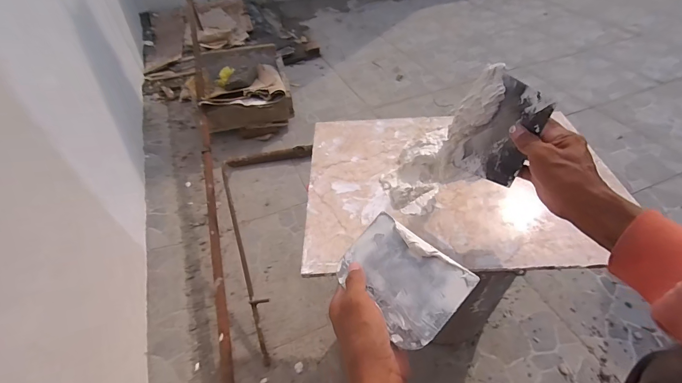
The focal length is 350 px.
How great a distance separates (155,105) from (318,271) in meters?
1.32

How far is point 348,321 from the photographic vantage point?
1.068 ft

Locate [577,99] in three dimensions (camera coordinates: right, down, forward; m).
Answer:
(0.980, -0.382, 1.430)

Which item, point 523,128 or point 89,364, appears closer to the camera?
point 523,128

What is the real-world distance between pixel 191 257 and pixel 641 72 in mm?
1941

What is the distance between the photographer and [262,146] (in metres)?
1.25

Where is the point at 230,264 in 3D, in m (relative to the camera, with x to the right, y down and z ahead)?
(-0.293, 0.193, 0.919)

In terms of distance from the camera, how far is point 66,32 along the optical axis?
934mm

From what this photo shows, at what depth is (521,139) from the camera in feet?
1.35

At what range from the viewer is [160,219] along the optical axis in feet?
3.26

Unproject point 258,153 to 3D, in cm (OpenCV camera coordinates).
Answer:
(-29.3, -13.6, 122.2)

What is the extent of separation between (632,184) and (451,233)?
95.0 cm

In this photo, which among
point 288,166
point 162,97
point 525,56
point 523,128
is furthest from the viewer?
point 525,56

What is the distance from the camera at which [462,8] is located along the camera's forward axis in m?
2.11

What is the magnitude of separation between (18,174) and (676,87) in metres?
2.10

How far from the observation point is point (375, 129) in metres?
0.68

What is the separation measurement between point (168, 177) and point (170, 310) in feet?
1.59

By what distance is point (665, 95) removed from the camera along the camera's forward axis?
1.37 metres

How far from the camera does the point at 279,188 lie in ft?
3.58

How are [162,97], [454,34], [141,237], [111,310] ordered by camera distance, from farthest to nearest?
[454,34]
[162,97]
[141,237]
[111,310]

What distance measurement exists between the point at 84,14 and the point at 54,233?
939mm

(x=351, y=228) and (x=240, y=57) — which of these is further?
(x=240, y=57)

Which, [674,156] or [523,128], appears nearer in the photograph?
[523,128]
